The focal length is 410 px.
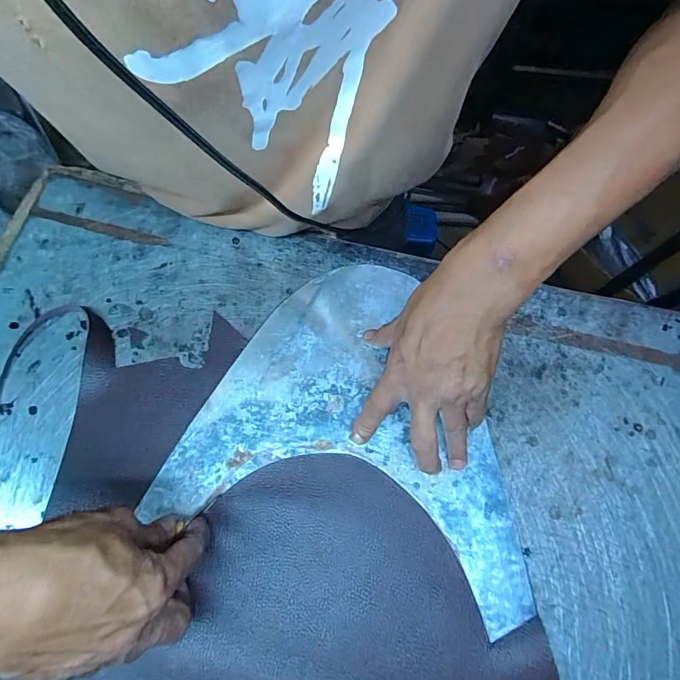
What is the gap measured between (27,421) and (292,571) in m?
0.253

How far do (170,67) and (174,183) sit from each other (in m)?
0.137

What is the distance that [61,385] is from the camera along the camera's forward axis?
356 mm

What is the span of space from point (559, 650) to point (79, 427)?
16.13 inches

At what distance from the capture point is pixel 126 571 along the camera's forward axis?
21.1 cm

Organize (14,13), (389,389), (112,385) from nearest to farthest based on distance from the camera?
(14,13) < (389,389) < (112,385)

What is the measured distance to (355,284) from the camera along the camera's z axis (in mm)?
402

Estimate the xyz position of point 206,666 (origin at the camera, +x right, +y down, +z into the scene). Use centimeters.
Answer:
(-9.3, 22.7, 28.5)

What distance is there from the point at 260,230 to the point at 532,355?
0.932ft

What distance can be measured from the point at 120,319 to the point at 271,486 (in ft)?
0.681

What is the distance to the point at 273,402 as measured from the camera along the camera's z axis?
358 millimetres

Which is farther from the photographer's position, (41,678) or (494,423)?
(494,423)

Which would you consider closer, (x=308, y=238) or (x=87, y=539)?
(x=87, y=539)

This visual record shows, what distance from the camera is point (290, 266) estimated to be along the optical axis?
407mm

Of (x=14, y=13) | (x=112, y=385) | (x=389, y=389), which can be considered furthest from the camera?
(x=112, y=385)

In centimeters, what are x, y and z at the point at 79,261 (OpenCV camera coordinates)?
(-25.1, -7.6, 39.6)

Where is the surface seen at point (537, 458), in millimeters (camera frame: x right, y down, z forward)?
(169, 102, 352)

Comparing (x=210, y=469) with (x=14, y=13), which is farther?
(x=210, y=469)

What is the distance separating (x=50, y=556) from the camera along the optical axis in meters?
0.190

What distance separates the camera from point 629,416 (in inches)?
14.46

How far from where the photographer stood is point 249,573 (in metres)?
0.310

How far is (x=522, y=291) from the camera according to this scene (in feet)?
0.850

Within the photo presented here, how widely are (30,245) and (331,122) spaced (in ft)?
1.060
